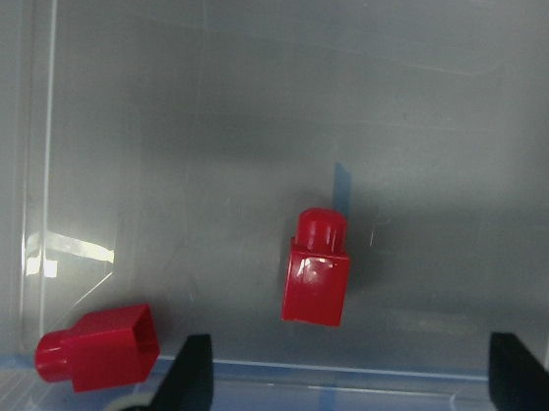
Which way must you shift to be aligned with the red block near column 316, row 287: left or right?
=> Left.
how far till the fingertips are even with the red block near column 316, row 287
In millimetres, please.
=> 76 millimeters.
